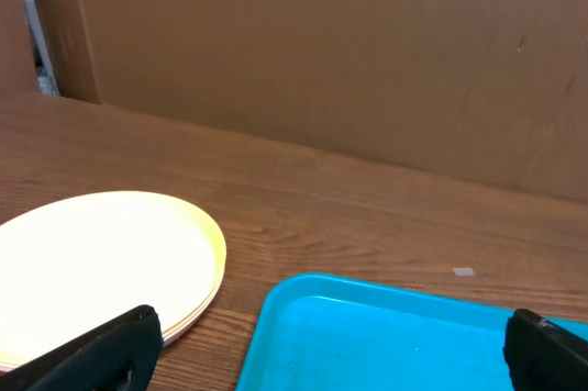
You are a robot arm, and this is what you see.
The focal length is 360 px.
<question>Could you tell me how far to the left or right the small white scrap @ (459, 270) is from the fingers? Round it.</question>
<answer>right: 0.14m</answer>
<question>How far the fingers are from the tray @ (355, 336)? Round it.</question>
<answer>roughly 0.21m</answer>
<question>depth from camera for the small white scrap @ (459, 270)
Round it.</question>
<answer>roughly 0.40m</answer>
